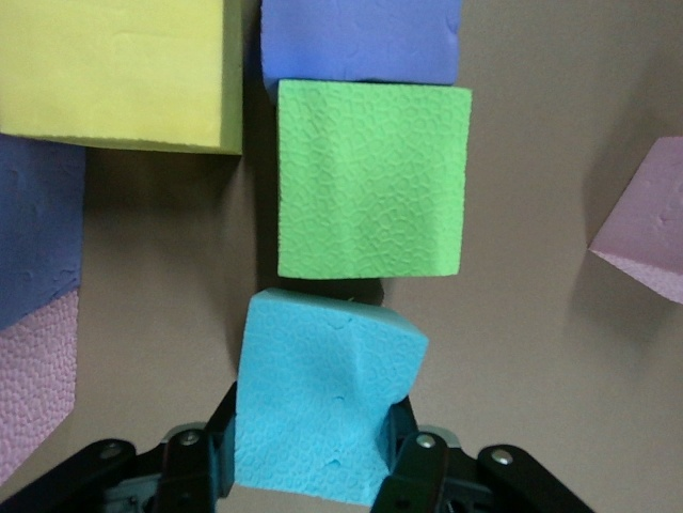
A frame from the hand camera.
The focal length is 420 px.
Question: Please tell me the depth of the point at (x=312, y=168) as seen from the camera. Report lengths in centimeters. Leave out the unit.
Answer: 12.4

Question: Please tell me the depth of the point at (x=378, y=373) as seen from the camera. Report lengths in centimeters. Leave out the unit.
Answer: 12.9

Question: Please tell me the depth of the point at (x=401, y=167) as seen from the camera. Report lengths in centimeters. Leave out the unit.
Answer: 12.8

